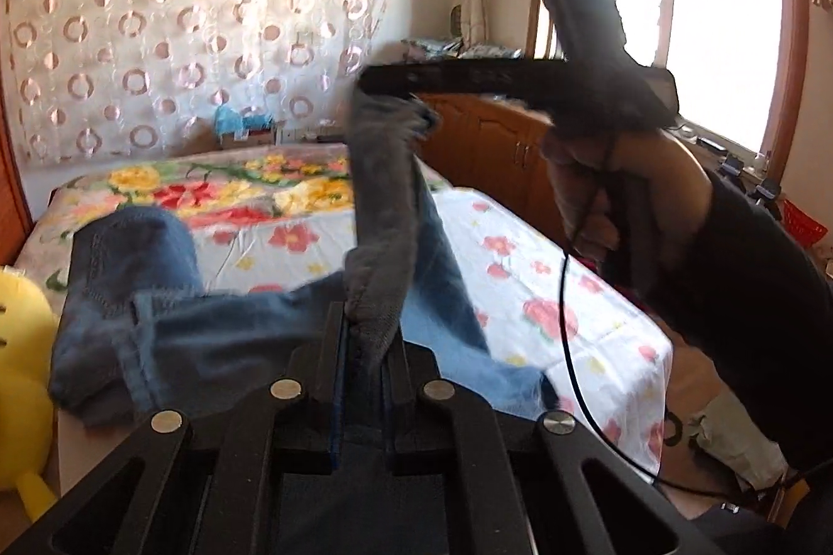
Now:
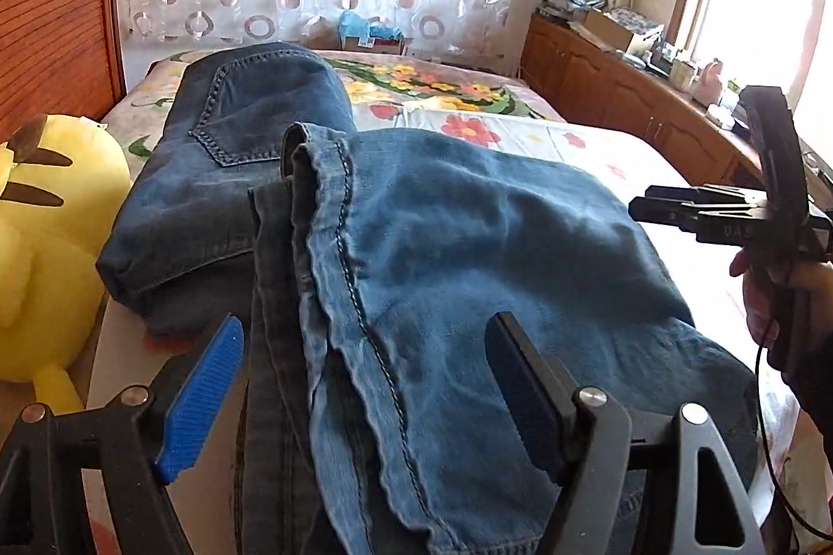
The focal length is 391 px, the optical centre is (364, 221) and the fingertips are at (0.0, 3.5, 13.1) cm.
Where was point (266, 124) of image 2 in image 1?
[130, 280]
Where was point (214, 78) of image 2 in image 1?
[92, 245]
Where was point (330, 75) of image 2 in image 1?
[171, 227]
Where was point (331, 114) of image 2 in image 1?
[170, 266]
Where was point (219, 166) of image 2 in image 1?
[105, 318]
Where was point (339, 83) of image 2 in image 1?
[178, 232]
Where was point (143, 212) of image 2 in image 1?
[64, 358]
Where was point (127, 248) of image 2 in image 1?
[61, 381]
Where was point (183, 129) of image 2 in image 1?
[79, 288]
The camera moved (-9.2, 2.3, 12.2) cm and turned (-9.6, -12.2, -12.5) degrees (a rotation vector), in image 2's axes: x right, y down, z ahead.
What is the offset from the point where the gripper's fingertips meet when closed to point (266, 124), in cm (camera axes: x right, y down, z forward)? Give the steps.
Match in image 1: (130, 280)
Lens distortion: too large to triangulate
Depth by eye ≈ 25.8 cm
Right of the camera ≈ -6.7 cm
Down from the camera ≈ -6.7 cm
Offset = (right, down, depth) − fingertips = (-6.7, -6.7, 25.8) − (0.0, 3.5, 13.1) = (-6.7, -10.2, 12.7) cm
Would closing now pinch that exact spot? no
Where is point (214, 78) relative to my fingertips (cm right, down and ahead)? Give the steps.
Match in image 1: (92, 245)
Lens distortion: too large to triangulate
Depth by eye ≈ 29.6 cm
Right of the camera ≈ -12.7 cm
Down from the camera ≈ -12.1 cm
Offset = (right, down, depth) − fingertips = (-12.7, -12.1, 29.6) − (0.0, 3.5, 13.1) = (-12.7, -15.6, 16.5) cm
Would closing now pinch that exact spot? no
